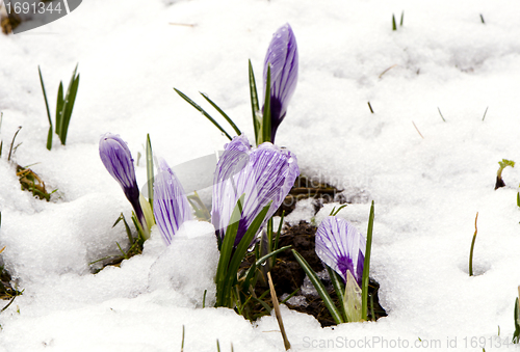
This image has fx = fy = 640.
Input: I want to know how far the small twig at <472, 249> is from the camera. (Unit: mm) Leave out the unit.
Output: 322
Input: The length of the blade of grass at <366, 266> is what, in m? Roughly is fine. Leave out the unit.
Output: 0.05
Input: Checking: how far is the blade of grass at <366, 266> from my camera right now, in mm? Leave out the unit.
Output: 294
